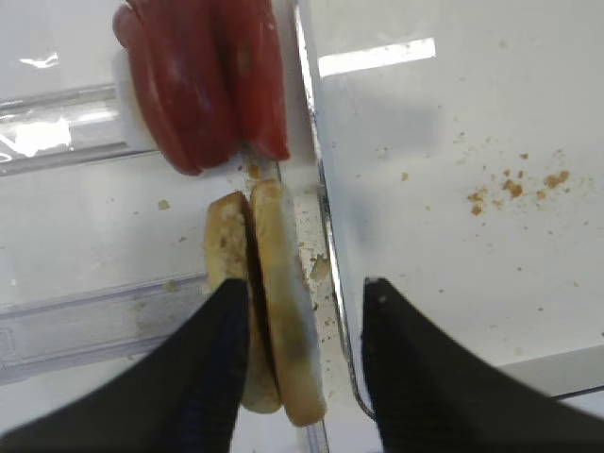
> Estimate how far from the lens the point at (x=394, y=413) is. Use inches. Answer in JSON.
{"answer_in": 3.6}
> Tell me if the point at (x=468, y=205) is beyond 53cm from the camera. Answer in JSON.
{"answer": false}
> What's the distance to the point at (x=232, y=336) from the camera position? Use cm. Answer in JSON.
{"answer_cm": 9.9}
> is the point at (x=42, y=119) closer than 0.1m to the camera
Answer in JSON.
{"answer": false}
